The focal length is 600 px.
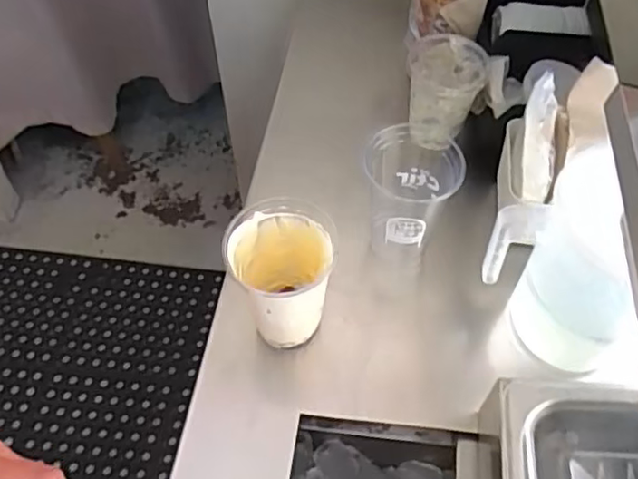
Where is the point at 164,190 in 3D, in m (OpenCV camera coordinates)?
(-0.420, -0.144, 1.718)

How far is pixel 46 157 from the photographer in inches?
67.75

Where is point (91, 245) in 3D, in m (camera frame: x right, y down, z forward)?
(-0.574, 0.006, 1.621)

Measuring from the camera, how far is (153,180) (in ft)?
5.652

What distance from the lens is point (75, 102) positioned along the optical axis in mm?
1555

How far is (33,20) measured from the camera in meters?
1.414

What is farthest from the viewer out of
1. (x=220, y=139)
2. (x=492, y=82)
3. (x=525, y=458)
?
(x=220, y=139)

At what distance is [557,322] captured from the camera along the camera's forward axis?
22.15 inches

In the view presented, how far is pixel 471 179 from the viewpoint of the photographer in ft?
2.416

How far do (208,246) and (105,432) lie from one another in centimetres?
47.9

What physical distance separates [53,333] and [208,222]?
440 millimetres

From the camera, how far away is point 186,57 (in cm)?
150.4

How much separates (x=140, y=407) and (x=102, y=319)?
23.5cm

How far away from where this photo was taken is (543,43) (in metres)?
0.687

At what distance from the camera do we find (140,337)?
4.970ft

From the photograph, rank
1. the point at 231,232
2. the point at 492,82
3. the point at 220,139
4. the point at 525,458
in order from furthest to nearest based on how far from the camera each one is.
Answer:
the point at 220,139
the point at 492,82
the point at 231,232
the point at 525,458

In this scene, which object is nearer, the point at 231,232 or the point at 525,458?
the point at 525,458

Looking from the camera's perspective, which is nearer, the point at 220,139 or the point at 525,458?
the point at 525,458

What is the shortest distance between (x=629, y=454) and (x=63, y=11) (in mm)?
1451

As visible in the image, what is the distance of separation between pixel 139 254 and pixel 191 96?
453 millimetres

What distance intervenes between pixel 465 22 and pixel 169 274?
3.574ft

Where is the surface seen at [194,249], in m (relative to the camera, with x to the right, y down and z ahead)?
(-0.315, 0.017, 1.616)
